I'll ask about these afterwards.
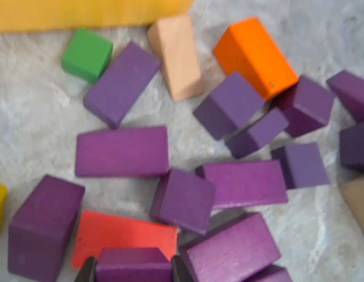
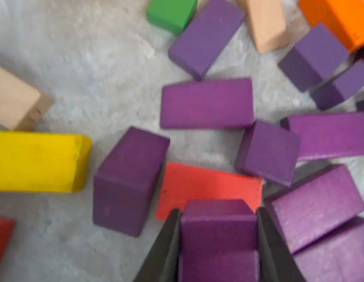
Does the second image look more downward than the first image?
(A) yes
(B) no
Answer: (A)
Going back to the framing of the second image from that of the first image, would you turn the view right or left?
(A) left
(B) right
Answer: (A)
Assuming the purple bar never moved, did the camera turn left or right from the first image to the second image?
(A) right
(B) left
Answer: (B)
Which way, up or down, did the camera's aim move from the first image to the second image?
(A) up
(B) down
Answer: (B)
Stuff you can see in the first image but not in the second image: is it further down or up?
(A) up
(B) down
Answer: (A)
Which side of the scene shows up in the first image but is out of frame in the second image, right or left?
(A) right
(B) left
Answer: (A)
